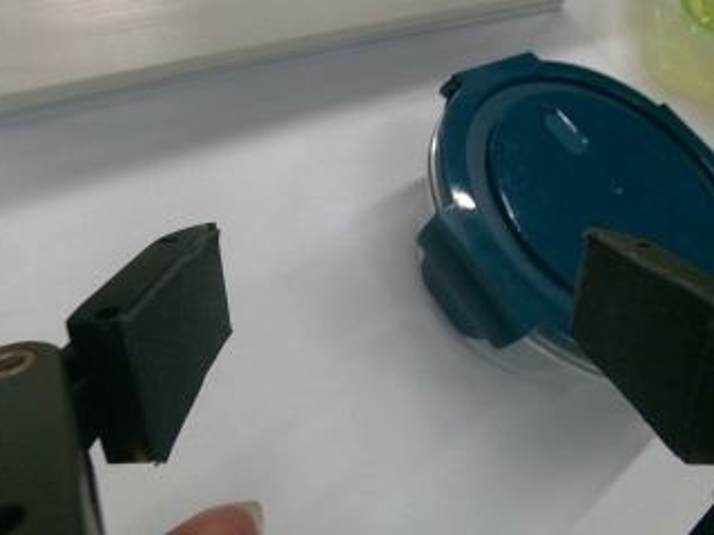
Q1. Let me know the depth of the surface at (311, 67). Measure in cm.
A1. The surface at (311, 67) sits about 27.7 centimeters away.

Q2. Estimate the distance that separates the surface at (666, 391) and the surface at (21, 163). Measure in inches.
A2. It's about 9.4 inches.

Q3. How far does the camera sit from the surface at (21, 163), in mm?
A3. Somewhere near 203 millimeters.

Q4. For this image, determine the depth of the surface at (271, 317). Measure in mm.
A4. The camera is 200 millimeters from the surface at (271, 317).

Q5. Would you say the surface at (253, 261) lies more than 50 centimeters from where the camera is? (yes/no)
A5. No.

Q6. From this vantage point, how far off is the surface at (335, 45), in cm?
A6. I'd say 28.5 centimeters.

